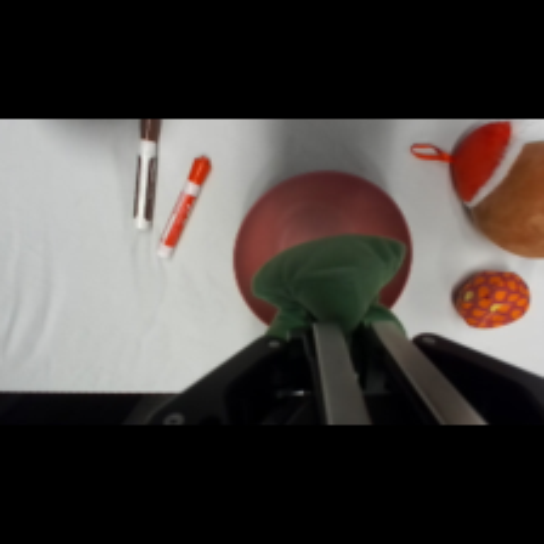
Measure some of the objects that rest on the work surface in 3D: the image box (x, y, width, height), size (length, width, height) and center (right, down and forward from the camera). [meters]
- orange patterned ball: [454, 272, 75, 56], [0.065, 0.058, 0.043], [0.243, 0.027, 0.333] m
- brown marker: [134, 119, 29, 112], [0.116, 0.020, 0.016], [-0.134, -0.104, 0.322] m

